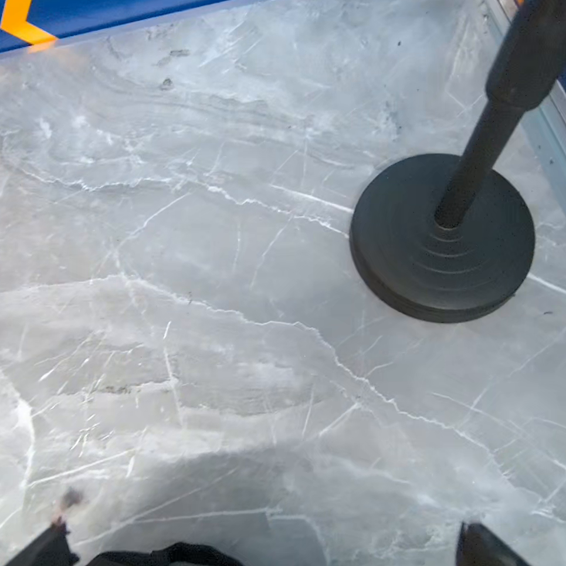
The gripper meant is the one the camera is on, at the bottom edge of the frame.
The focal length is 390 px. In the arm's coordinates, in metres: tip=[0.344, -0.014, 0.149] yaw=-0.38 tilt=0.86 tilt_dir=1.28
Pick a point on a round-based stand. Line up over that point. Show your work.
Round-based stand: at (441, 241)
Going straight down, the gripper lands at: (291, 519)
Offset right in the image ≈ 0.098 m
Offset up in the image ≈ 0.150 m
Image right, in the arm's axes = (cos(yaw), sin(yaw)) = (cos(-0.38), sin(-0.38)) = (0.929, -0.371)
Image up, in the arm's axes = (-sin(yaw), cos(yaw)) = (0.371, 0.929)
Move = offset right · image right + offset up · image up = 0.098 · (0.929, -0.371) + 0.150 · (0.371, 0.929) = (0.147, 0.103) m
Target = tip + move = (0.344, -0.014) + (0.147, 0.103) = (0.491, 0.089) m
Length of the move = √(0.147² + 0.103²) = 0.179 m
Lined up already (within 0.02 m)? 0.179 ≥ 0.02, so no
